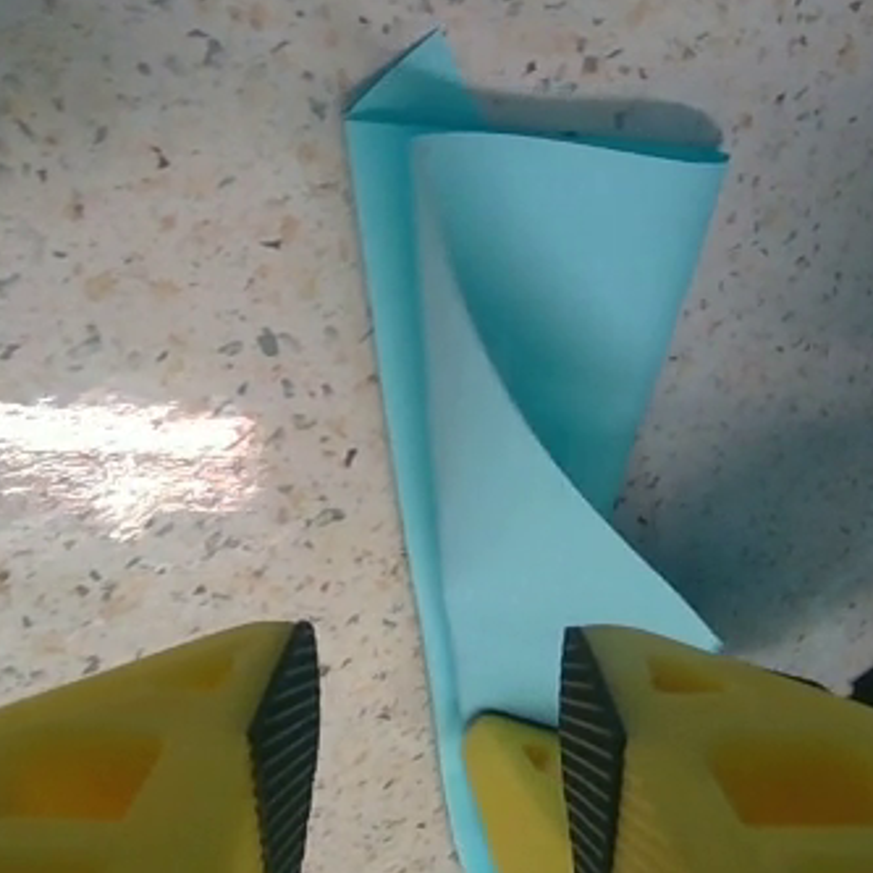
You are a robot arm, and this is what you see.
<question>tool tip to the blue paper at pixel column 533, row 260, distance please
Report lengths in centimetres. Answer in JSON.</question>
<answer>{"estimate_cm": 9.2}</answer>
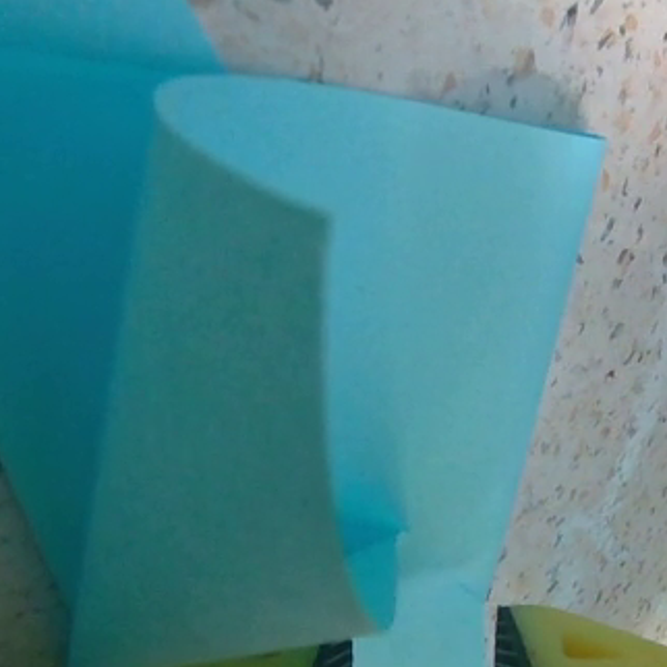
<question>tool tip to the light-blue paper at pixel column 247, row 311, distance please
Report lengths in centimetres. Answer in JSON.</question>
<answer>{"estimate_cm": 4.8}</answer>
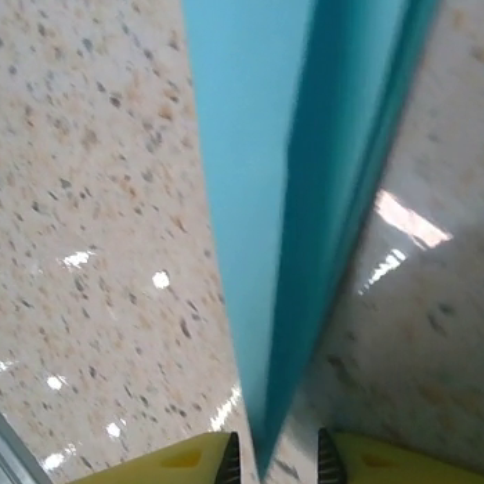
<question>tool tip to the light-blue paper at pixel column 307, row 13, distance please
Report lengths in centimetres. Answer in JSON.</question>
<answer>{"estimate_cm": 7.0}</answer>
